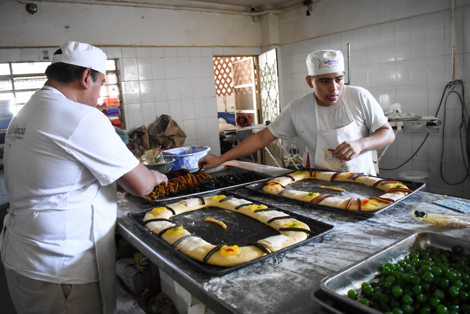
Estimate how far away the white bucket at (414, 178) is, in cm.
408.2
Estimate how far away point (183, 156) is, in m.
2.768
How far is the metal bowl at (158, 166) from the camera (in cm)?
243.8
